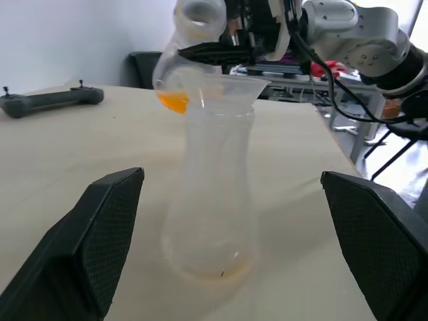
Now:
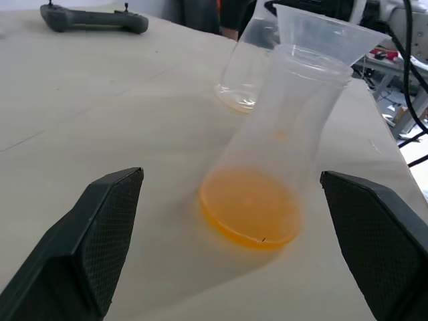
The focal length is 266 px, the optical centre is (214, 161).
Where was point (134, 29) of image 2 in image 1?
[91, 101]
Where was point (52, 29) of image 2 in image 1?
[11, 116]
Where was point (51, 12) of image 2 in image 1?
[8, 101]
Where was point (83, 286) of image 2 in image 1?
on the gripper
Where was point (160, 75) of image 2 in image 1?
[120, 138]
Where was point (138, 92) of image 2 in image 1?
[101, 159]
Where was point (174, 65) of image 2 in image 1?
[132, 127]
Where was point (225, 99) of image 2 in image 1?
[183, 148]
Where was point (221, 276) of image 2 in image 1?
out of view
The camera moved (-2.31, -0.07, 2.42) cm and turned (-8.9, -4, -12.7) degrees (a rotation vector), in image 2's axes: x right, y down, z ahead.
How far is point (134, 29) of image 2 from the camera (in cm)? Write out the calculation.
Match in image 1: (91, 101)
Lens distortion: small
Corrected for the turn = (91, 101) rotated by (8.9, 4, 12.7) degrees = (128, 33)
Parallax in x = 128 - 134 = -6 px, too small to triangulate
Estimated depth ~ 61.0 cm
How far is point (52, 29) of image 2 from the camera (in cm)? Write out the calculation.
Match in image 1: (11, 116)
Lens distortion: small
Corrected for the turn = (11, 116) rotated by (8.9, 4, 12.7) degrees = (49, 33)
Parallax in y = 33 - 29 = 4 px, too small to triangulate
Estimated depth ~ 49.3 cm
